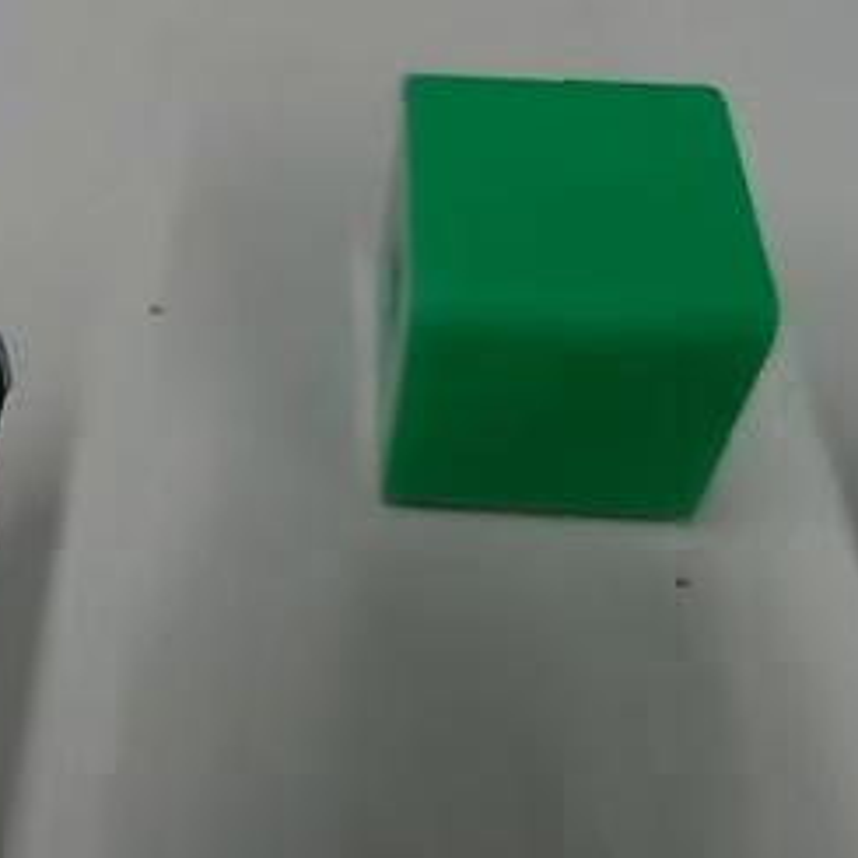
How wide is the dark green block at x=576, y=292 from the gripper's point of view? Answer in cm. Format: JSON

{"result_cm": 2.7}

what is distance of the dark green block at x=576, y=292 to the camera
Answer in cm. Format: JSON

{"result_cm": 9.7}

